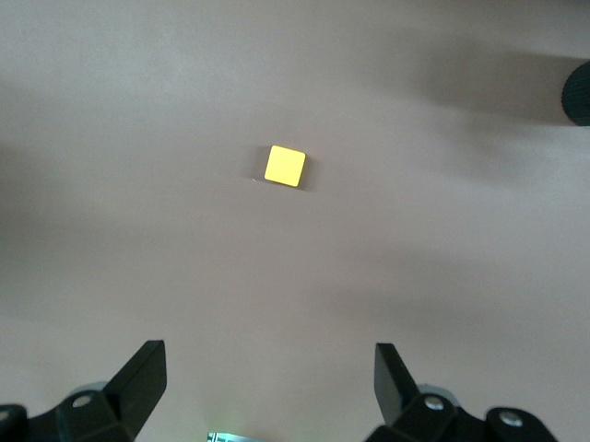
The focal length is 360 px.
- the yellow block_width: 0.049 metres
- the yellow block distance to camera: 0.515 metres
